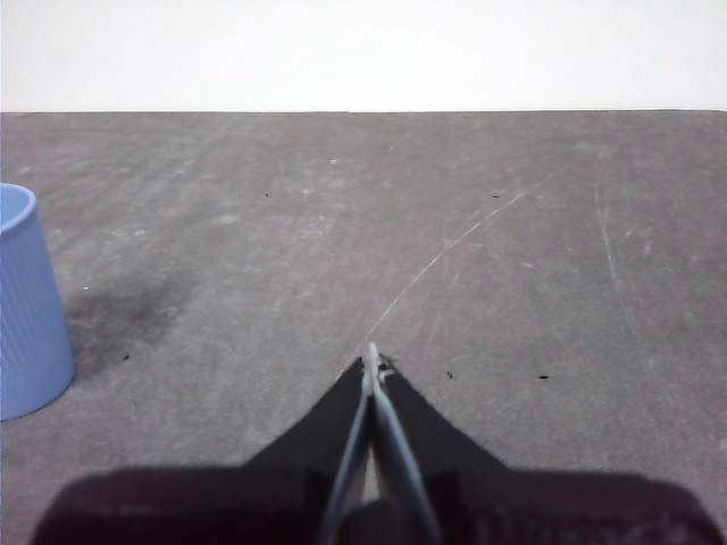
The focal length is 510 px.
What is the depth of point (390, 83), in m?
0.695
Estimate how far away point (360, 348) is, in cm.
31.5
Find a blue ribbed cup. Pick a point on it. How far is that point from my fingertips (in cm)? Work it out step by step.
Where the fingertips would meet: at (372, 369), depth: about 13.4 cm
Blue ribbed cup: at (36, 360), depth: about 27.0 cm
Ahead = object depth - fingertip depth = 27.0 - 13.4 = 13.6 cm
Right of the fingertips: about -17.6 cm
Down from the fingertips: about 2.1 cm
Total distance = sqrt(ahead^2 + right^2 + down^2) = sqrt(13.6^2 + (-17.6)^2 + 2.1^2) = 22.3 cm
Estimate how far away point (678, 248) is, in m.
0.398
